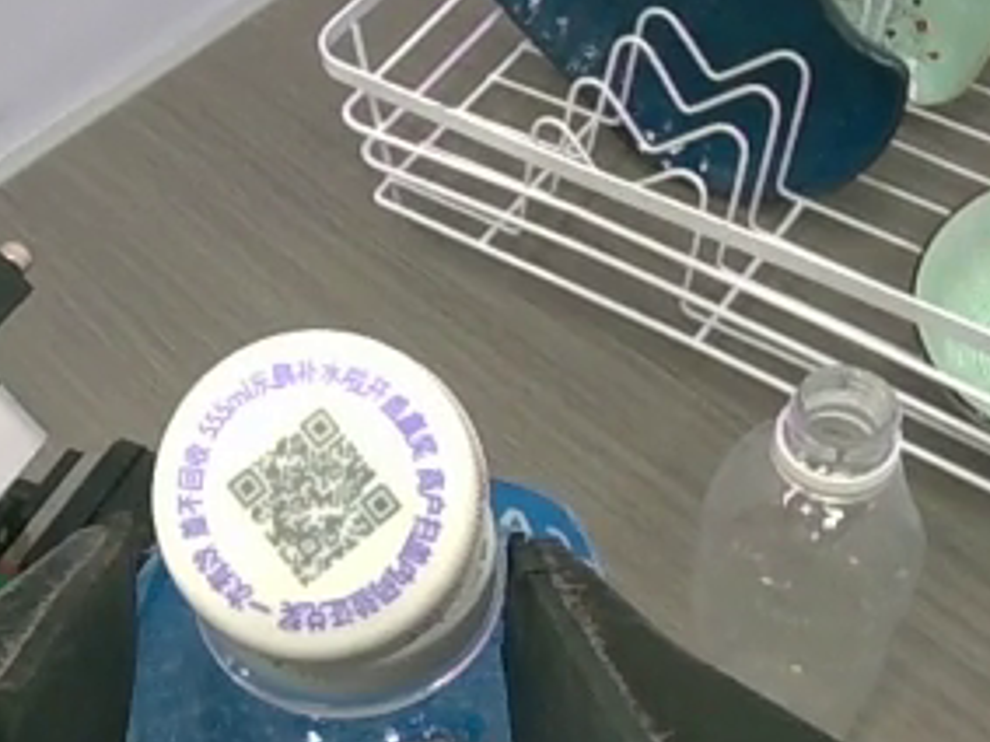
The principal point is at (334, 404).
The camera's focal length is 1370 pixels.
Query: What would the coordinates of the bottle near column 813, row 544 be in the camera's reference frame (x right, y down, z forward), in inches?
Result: (5.1, 1.5, 14.5)
